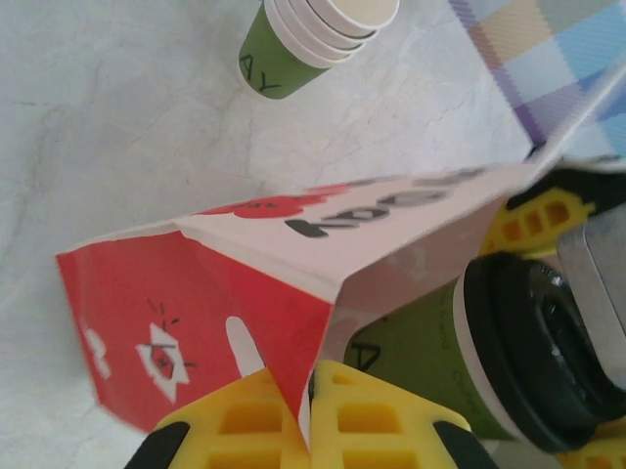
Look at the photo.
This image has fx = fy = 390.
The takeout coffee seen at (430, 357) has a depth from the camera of 0.170 m.
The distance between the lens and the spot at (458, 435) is 0.060 m.
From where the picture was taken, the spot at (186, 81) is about 0.362 m away.
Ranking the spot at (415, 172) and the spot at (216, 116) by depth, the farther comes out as the spot at (415, 172).
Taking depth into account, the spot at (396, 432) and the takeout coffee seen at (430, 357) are 0.113 m apart.
